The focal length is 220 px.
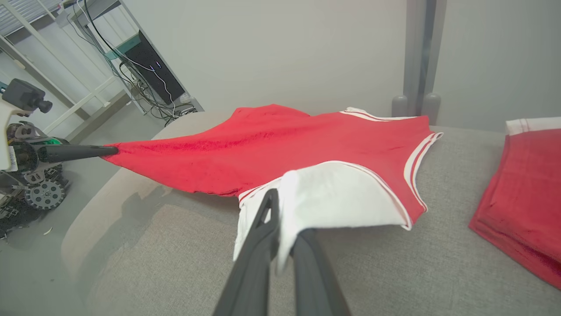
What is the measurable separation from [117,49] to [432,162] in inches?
64.84

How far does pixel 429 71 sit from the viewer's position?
0.500m

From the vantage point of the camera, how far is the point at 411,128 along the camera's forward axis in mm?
322

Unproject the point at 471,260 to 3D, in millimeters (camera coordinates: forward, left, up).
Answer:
(195, -177, -96)

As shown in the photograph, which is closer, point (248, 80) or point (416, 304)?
point (416, 304)

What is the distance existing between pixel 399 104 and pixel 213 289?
0.596m

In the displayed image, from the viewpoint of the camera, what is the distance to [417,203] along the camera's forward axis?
24.0 centimetres

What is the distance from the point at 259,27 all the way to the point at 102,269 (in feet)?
2.186

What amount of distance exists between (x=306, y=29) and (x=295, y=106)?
0.919 ft

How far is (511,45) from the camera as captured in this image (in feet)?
1.269

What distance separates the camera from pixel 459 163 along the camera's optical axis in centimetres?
27.0

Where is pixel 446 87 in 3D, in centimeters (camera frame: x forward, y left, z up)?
(50.7, -39.5, 16.4)

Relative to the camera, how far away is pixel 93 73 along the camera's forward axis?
1.764 m

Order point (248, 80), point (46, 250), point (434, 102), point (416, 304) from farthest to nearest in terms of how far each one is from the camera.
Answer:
point (46, 250), point (248, 80), point (434, 102), point (416, 304)

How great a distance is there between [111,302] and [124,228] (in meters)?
0.126

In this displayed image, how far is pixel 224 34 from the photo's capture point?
0.696m

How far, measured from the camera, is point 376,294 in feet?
0.660

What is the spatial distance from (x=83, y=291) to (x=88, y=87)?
2072 millimetres

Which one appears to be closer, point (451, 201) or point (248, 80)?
point (451, 201)

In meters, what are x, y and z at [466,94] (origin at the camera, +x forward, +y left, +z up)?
(0.495, -0.435, 0.146)

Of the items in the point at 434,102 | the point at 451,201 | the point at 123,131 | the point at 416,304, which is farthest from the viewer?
the point at 123,131

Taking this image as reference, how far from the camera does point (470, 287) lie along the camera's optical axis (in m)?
0.182
